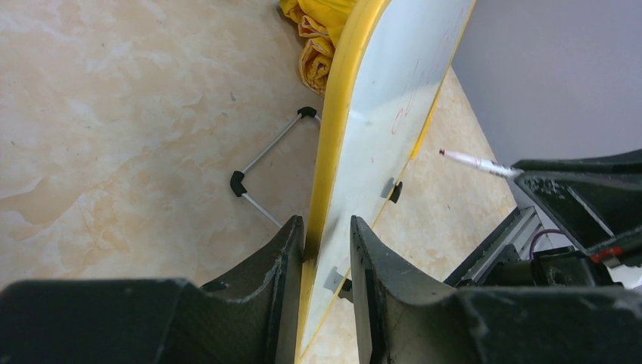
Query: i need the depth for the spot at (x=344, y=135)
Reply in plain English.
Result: Seen from the camera, the spot at (x=344, y=135) lies at a depth of 3.9 inches.
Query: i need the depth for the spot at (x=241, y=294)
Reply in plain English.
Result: Seen from the camera, the spot at (x=241, y=294) lies at a depth of 2.5 inches.
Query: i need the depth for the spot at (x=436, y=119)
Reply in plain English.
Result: Seen from the camera, the spot at (x=436, y=119) lies at a depth of 24.5 inches.
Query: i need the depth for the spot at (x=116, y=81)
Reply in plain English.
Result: Seen from the camera, the spot at (x=116, y=81) lies at a depth of 10.9 inches.
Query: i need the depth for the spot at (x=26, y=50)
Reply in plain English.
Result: Seen from the camera, the spot at (x=26, y=50) lies at a depth of 9.6 inches.
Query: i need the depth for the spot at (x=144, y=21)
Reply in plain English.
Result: Seen from the camera, the spot at (x=144, y=21) lies at a depth of 12.3 inches.
